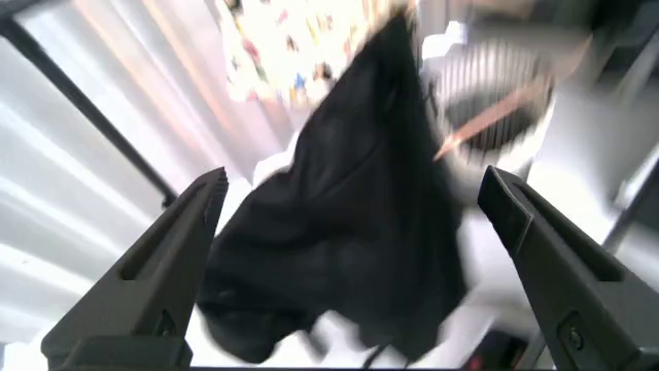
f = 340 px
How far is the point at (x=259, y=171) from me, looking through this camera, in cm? 159.9 centimetres or so.
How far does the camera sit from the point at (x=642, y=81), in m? It's 1.432 metres away.
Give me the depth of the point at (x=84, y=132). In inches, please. Maybe 40.1 inches.
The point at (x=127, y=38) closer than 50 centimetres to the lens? Nope.
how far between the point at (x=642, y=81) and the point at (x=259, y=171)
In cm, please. Roughly 172.1 centimetres in a straight line.
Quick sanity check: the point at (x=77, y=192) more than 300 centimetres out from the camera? Nope.
